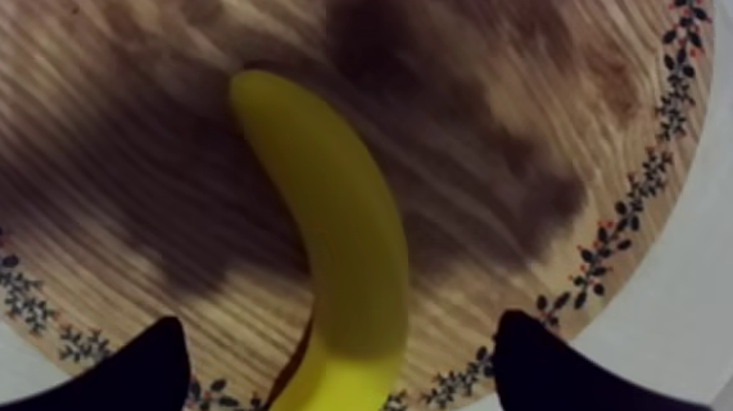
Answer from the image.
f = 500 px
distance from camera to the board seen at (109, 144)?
~143 mm.
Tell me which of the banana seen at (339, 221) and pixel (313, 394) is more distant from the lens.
Pixel (313, 394).
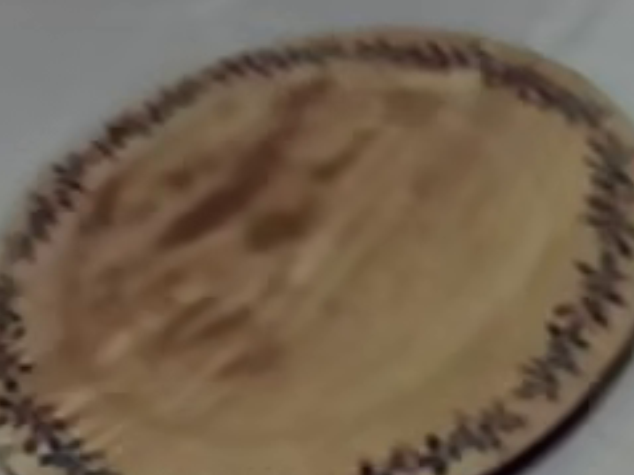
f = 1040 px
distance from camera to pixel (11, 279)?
~453 mm.
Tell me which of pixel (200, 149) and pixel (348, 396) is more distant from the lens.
Pixel (200, 149).
